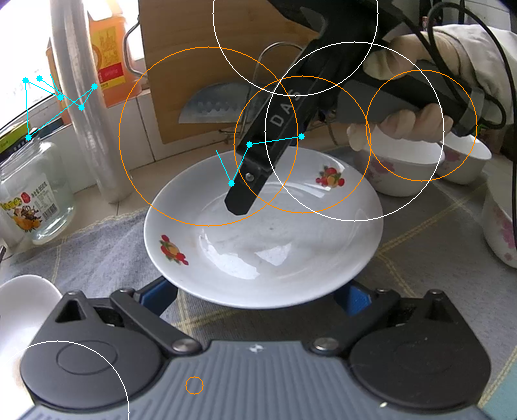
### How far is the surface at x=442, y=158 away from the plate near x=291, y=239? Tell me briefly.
17.3 centimetres

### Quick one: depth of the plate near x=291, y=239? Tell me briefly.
17.3 centimetres or so.

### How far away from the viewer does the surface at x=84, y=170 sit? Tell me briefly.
Looks like 29.9 centimetres.

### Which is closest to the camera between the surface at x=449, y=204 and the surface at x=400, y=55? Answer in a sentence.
That would be the surface at x=400, y=55.

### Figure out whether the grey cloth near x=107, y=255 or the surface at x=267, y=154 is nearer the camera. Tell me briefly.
the surface at x=267, y=154

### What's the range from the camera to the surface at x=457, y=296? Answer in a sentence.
Its depth is about 12.7 centimetres.

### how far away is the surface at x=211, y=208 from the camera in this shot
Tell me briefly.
Close to 20.2 centimetres.

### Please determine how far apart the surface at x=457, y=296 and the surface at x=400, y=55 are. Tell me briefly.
Looks like 17.3 centimetres.

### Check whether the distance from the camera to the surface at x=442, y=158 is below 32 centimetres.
yes

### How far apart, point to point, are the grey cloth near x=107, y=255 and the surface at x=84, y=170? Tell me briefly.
Around 19.7 centimetres, point to point.

